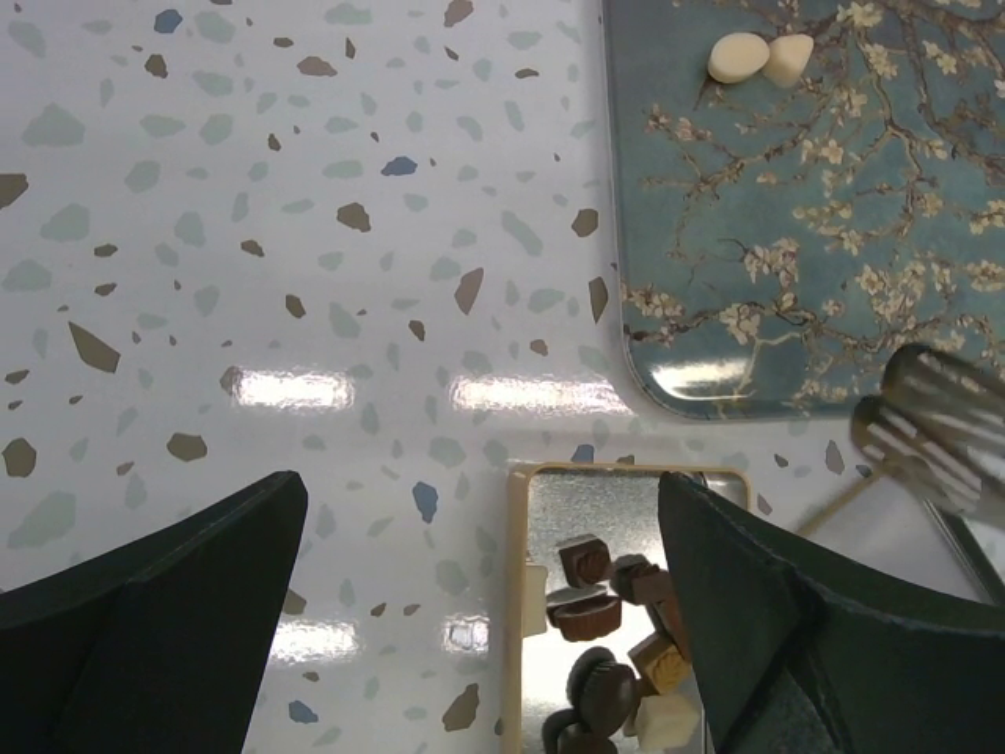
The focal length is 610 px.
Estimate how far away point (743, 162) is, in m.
0.37
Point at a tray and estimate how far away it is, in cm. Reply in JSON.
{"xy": [811, 226], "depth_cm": 37.2}
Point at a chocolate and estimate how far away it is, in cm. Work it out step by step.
Position in the image: (591, 619)
Opposite edges: (558, 628), (620, 611)
Apparent size = √((620 − 558)² + (628 − 611)²) = 64 px
Actual size ≈ 3.3 cm
Depth = focal length × actual size / apparent size = 610 × 3.3 / 64 = 31.5 cm
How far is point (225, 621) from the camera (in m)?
0.11
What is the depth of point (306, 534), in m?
0.31
